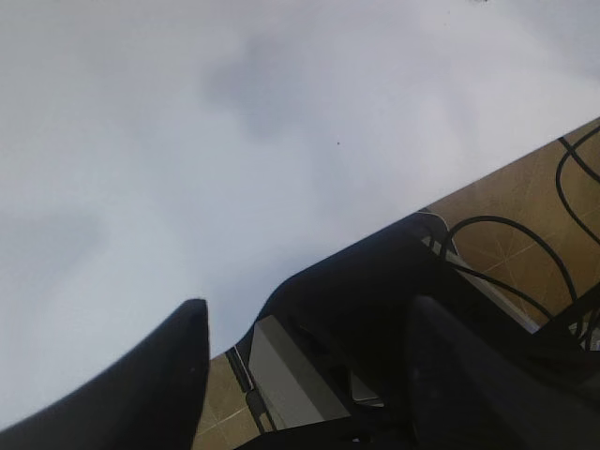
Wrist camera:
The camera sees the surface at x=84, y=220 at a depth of 28.8 cm.
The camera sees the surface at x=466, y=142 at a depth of 35.1 cm.
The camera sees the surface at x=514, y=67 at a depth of 36.0 cm.
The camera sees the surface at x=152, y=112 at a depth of 29.7 cm.
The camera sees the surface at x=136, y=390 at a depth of 7.7 cm.
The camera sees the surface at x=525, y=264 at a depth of 125.7 cm.
